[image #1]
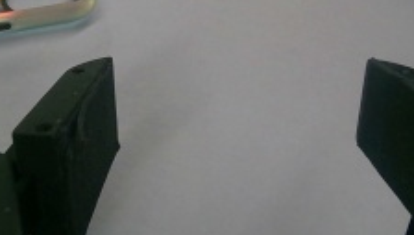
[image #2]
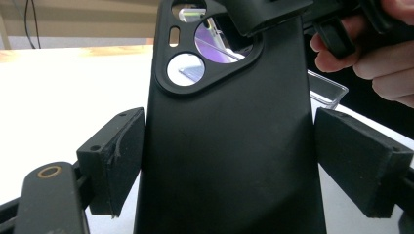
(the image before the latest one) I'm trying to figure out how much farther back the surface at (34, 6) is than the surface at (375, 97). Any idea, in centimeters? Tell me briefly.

By about 5.3 cm.

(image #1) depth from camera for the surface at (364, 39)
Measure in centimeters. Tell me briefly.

Close to 23.1 cm.

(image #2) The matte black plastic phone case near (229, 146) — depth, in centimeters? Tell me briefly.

8.5 cm.

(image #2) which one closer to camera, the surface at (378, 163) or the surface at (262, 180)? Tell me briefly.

The nearer one is the surface at (378, 163).

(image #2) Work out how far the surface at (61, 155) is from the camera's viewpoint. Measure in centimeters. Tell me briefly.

That's 18.8 cm.

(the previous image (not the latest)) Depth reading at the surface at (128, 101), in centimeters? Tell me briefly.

Roughly 15.2 cm.

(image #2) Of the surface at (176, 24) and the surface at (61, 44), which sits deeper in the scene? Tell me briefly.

The surface at (61, 44), it's more distant.

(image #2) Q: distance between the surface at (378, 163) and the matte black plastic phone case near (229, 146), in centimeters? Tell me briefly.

My estimate is 4.7 cm.

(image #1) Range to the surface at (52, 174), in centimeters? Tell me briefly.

It's roughly 7.0 cm from the lens.

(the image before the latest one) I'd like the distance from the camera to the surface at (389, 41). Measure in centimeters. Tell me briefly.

About 24.1 cm from the camera.

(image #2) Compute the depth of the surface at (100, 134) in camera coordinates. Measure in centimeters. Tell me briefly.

7.1 cm or so.

